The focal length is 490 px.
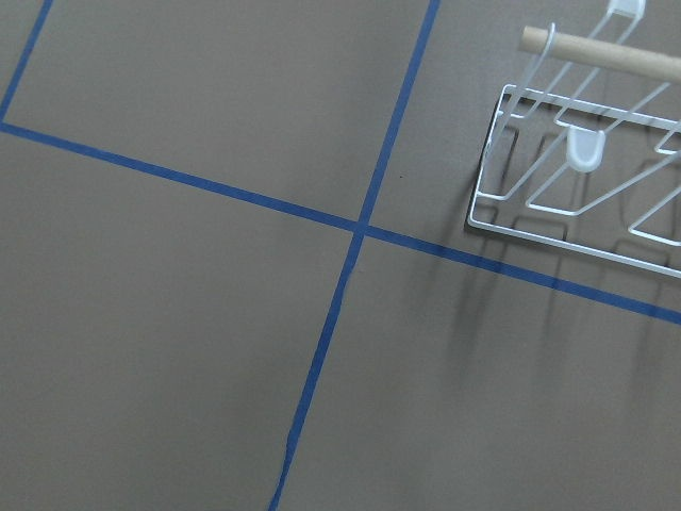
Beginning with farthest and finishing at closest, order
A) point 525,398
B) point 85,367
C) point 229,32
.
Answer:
point 229,32 → point 85,367 → point 525,398

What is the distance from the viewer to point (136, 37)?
505 mm

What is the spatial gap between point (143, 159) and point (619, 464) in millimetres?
497

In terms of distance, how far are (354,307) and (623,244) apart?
0.770 ft

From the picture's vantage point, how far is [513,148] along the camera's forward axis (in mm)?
441

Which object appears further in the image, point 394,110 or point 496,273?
point 394,110

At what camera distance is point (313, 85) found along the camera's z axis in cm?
47.6

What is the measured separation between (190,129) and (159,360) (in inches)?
8.71

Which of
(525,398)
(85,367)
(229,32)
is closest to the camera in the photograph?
(525,398)

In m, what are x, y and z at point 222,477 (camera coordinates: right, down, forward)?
(-0.101, 0.190, 0.418)

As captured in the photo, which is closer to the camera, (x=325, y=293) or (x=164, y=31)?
(x=325, y=293)

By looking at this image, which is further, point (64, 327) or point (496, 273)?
point (64, 327)

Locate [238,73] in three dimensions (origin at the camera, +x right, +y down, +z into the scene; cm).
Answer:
(-10.2, -17.8, 48.6)

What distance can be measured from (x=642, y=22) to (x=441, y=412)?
1.312 ft

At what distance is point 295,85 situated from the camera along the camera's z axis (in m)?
0.478

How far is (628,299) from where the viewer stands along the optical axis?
411 mm

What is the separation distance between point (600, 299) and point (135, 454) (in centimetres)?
42.0

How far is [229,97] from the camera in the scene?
48.2 cm

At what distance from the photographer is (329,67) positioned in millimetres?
478

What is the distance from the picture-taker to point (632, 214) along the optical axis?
42.2 cm

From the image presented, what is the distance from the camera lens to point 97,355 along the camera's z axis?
0.449m

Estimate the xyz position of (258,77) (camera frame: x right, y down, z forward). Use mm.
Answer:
(-82, -174, 483)

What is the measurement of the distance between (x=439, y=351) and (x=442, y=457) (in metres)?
0.085
